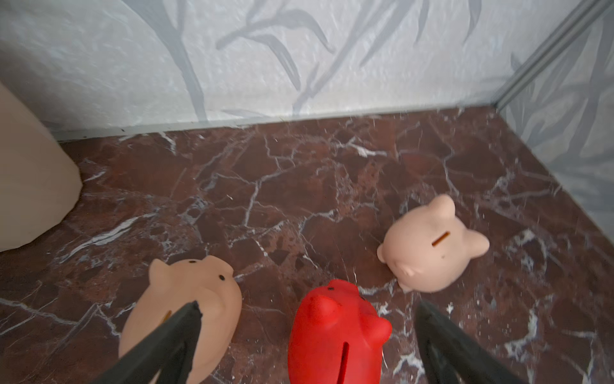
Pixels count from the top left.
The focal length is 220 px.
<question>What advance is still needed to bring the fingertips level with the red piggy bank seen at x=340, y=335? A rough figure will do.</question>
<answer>6 cm</answer>
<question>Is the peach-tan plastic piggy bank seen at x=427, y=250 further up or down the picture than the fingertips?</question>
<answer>up</answer>
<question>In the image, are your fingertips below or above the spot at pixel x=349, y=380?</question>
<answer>above</answer>
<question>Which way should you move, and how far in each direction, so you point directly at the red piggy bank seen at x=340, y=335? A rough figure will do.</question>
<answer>3 cm to the right, 12 cm down</answer>
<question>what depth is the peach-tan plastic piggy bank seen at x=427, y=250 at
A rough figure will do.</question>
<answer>26 cm</answer>
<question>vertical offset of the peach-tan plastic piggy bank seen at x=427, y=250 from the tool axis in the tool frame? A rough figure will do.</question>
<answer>9 cm down</answer>
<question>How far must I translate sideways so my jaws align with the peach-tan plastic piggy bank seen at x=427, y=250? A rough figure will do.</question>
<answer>15 cm to the right</answer>
